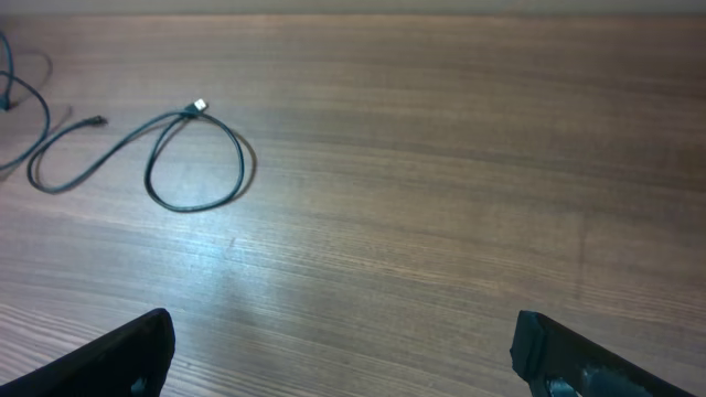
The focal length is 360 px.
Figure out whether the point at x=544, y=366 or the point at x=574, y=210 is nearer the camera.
the point at x=544, y=366

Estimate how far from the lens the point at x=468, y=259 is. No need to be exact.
about 37 cm

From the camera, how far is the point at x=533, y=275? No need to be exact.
about 36 cm

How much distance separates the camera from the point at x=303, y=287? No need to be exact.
about 39 cm

